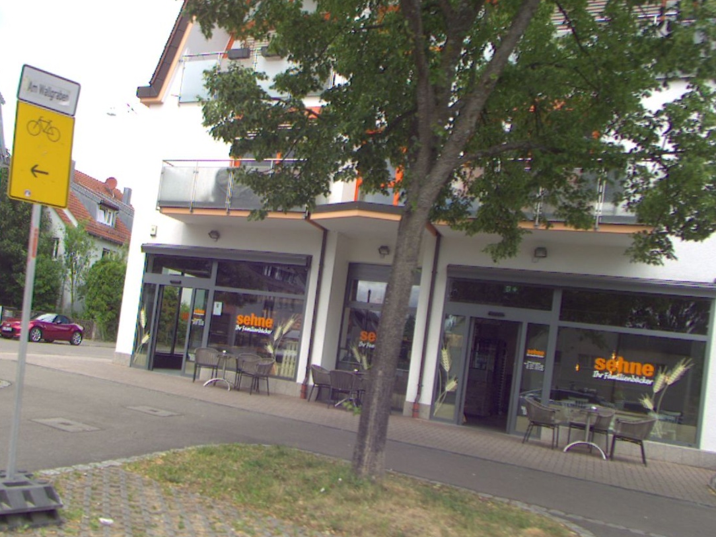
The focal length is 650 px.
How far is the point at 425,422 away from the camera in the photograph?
12.7 metres

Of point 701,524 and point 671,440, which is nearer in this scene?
point 701,524

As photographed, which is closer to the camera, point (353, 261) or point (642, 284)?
point (642, 284)

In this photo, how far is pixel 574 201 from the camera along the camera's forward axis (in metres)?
7.72

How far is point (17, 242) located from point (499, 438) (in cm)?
3450

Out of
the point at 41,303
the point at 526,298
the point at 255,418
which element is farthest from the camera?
the point at 41,303

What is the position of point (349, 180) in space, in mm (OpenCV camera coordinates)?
(-105, -882, 7013)

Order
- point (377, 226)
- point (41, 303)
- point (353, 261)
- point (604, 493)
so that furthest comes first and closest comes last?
1. point (41, 303)
2. point (353, 261)
3. point (377, 226)
4. point (604, 493)

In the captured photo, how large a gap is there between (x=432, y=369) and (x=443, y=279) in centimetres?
179

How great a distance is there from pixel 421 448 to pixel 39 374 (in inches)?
284

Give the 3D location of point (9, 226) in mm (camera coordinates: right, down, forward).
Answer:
(-20199, -2423, 35811)

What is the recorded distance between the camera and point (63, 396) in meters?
9.08

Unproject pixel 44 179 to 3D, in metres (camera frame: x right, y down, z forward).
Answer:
(-2.08, -0.58, 4.15)

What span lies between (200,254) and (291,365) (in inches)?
135

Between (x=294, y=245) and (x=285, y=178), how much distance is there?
694 centimetres

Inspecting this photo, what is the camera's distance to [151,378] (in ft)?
44.6

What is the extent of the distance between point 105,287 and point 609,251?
2740cm

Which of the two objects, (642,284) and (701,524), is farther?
(642,284)

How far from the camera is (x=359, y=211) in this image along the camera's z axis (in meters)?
12.8

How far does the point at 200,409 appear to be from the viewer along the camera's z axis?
32.4ft

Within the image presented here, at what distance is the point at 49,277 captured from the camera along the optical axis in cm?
3466

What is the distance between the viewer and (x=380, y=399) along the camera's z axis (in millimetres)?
6071

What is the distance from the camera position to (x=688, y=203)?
755cm
